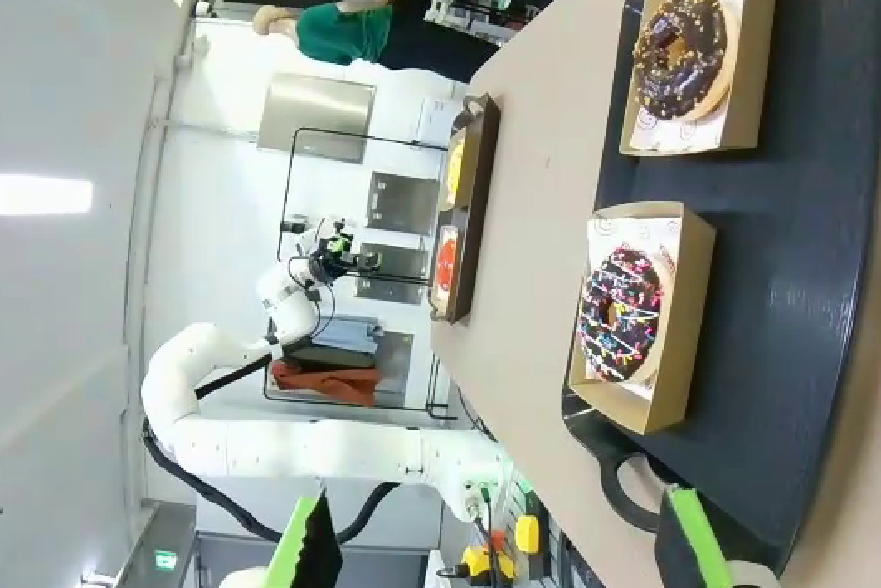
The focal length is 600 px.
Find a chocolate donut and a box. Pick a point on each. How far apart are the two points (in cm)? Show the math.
Chocolate donut: pixel (623, 289), depth ≈ 39.9 cm
Box: pixel (641, 414), depth ≈ 37.4 cm
Gap in the image plane ≈ 8.1 cm
Depth gap = 39.9 - 37.4 = 2.5 cm
Total distance = sqrt(gap in the image plane^2 + depth gap^2) = sqrt(8.1^2 + 2.5^2) = 8.5 cm
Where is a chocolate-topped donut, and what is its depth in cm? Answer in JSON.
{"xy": [677, 57], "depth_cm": 35.0}
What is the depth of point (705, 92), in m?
0.333
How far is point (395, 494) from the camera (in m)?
4.604
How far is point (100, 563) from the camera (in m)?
3.278
